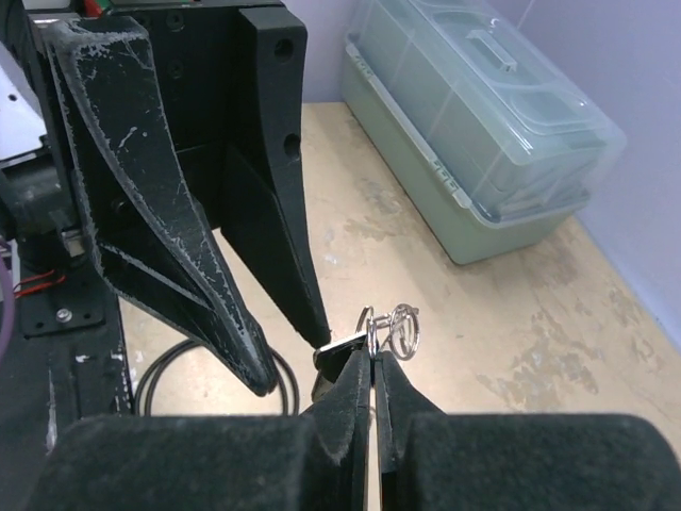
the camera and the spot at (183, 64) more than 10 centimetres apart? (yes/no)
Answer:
Yes.
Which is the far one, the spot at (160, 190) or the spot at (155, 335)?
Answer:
The spot at (155, 335).
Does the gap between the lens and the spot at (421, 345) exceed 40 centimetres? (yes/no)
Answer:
Yes.
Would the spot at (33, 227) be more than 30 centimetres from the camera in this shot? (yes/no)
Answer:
Yes.
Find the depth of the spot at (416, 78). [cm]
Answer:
61.7 centimetres.
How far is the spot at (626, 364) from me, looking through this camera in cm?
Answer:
60.2 centimetres.
